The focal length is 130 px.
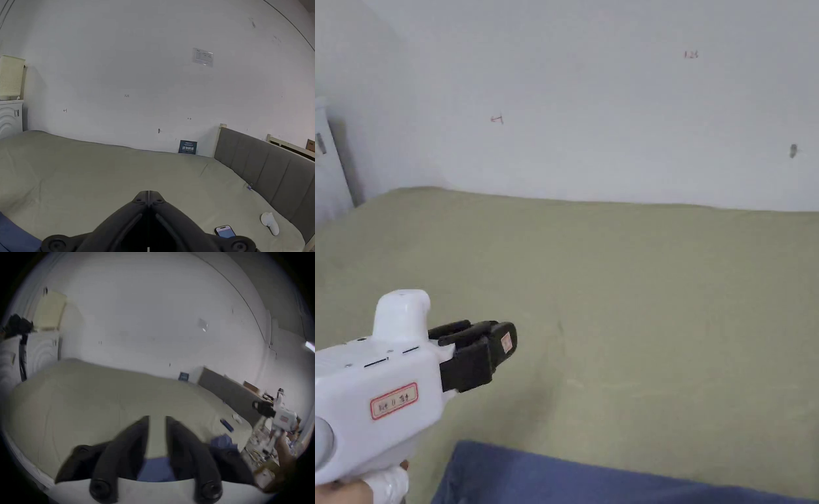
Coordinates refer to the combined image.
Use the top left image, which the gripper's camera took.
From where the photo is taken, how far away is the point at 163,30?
1116mm

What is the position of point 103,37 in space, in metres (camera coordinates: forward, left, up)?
(1.079, 0.524, 0.910)

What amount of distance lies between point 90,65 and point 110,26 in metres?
0.467

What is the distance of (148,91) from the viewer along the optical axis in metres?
1.195

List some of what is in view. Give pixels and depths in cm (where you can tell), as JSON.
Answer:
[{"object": "phone", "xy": [225, 232], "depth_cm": 34.2}, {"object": "grey headboard", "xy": [277, 179]}]

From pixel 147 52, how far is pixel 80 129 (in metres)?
1.007

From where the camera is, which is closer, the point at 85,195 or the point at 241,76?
the point at 85,195

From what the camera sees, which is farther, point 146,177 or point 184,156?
point 184,156

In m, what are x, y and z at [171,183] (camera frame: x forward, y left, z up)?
(0.673, -0.082, -0.308)

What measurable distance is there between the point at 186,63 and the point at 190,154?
904 millimetres

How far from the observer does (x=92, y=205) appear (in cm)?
40.3

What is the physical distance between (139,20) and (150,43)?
29.7 cm

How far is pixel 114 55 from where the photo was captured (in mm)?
1121

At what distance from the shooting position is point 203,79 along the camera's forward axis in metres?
1.217

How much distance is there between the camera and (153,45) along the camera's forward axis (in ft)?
3.727

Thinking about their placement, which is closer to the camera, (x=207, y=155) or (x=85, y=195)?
(x=85, y=195)

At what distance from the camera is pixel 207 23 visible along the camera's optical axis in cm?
112.8

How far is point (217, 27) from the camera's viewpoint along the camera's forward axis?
1.138m
